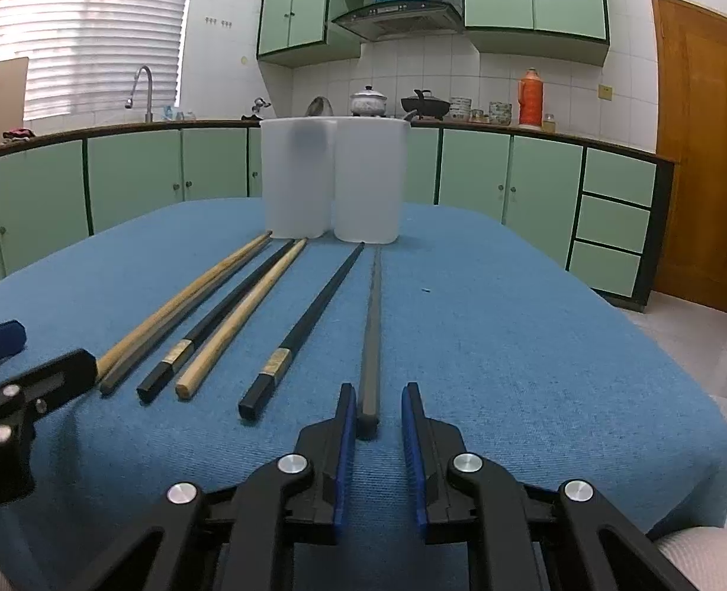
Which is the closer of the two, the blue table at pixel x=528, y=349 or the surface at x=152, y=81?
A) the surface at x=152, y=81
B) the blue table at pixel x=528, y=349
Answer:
B) the blue table at pixel x=528, y=349
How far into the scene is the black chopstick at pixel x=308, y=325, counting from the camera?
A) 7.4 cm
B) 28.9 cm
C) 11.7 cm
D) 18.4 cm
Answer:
D) 18.4 cm
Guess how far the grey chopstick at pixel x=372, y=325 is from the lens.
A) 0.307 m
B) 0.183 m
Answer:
B) 0.183 m
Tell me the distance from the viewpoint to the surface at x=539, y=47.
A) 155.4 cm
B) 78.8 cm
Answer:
A) 155.4 cm
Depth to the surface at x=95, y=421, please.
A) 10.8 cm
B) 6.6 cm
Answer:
A) 10.8 cm
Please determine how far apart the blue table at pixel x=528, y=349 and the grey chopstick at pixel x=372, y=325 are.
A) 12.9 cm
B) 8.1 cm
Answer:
B) 8.1 cm
